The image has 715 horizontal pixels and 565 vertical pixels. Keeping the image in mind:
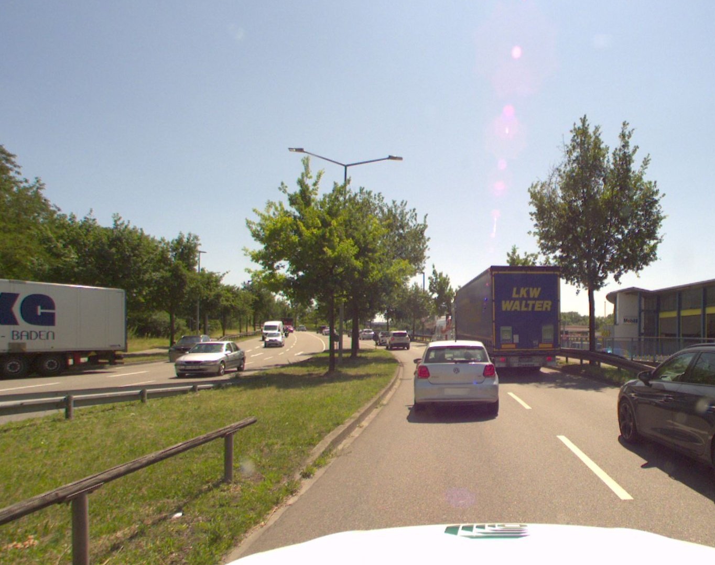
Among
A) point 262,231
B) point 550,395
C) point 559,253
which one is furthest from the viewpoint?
point 559,253

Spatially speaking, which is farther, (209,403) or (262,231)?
(262,231)

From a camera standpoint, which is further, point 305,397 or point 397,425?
point 305,397

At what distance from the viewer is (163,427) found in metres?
8.86

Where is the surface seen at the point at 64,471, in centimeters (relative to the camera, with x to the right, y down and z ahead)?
(-311, 210, 640)

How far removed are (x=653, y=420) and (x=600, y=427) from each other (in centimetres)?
206

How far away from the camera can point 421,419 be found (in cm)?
917

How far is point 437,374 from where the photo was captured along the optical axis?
934 centimetres

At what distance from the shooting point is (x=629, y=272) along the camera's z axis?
57.4 ft

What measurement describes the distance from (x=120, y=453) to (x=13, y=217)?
144 feet

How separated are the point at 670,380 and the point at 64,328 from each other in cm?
2605

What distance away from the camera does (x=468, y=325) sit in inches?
980

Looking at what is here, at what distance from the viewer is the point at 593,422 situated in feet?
25.9

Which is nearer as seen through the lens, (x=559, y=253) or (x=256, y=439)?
(x=256, y=439)

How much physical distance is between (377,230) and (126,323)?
14939 mm

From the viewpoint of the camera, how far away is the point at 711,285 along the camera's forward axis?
3133 cm

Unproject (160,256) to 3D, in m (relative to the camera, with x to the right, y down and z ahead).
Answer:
(-13.59, -1.72, 42.13)

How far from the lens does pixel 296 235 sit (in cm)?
1922

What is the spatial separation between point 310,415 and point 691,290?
35.5 meters

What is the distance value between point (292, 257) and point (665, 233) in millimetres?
13314

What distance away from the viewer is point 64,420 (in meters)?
10.0

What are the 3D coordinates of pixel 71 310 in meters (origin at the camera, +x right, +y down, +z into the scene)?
(-12.07, 1.39, 26.17)

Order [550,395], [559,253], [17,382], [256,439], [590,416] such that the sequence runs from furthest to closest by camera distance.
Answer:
[17,382]
[559,253]
[550,395]
[590,416]
[256,439]
